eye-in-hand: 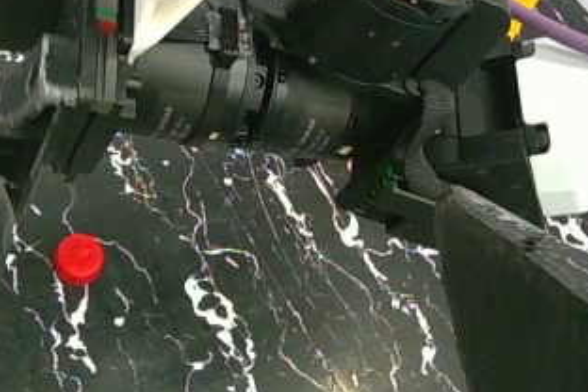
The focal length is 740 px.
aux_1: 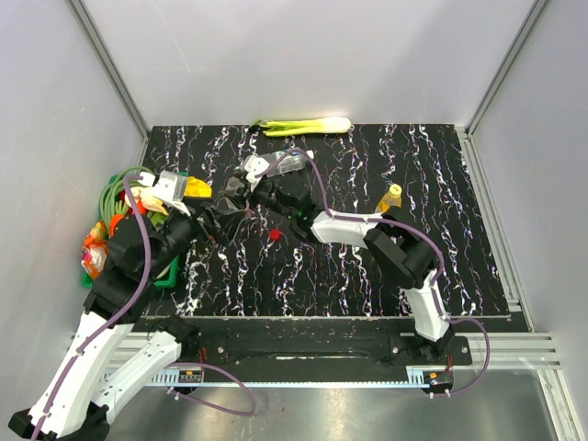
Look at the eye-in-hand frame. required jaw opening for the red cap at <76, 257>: 3.2 centimeters
